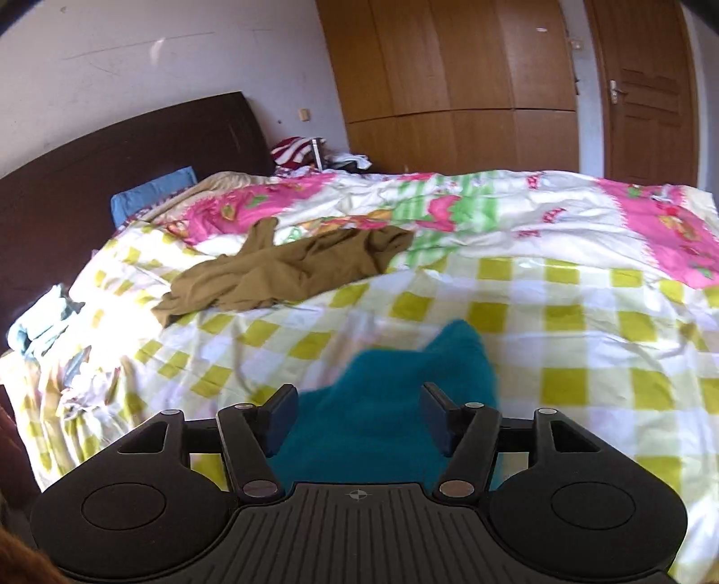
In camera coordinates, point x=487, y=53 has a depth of 4.9 feet.
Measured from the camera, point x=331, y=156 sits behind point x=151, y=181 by 2.7 feet.
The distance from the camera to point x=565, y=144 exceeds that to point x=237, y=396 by 4.0 feet.
